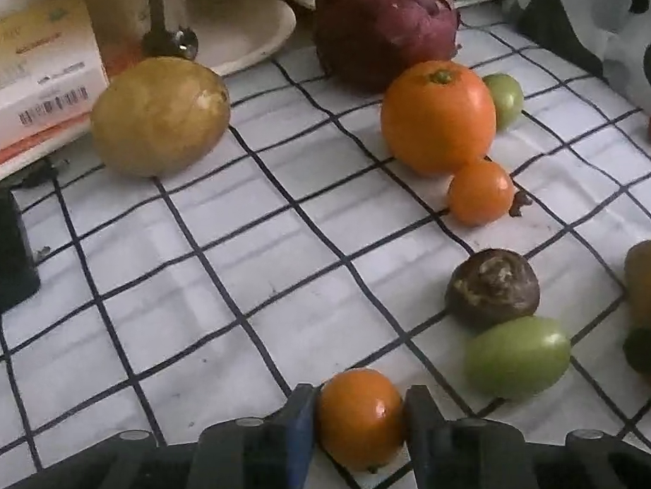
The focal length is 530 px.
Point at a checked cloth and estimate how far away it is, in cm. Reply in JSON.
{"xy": [226, 302], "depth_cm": 19.4}
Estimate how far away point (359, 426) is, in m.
0.14
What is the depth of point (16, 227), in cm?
20.2
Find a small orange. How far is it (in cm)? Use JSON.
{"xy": [361, 419], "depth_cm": 13.6}
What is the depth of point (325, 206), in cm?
22.4
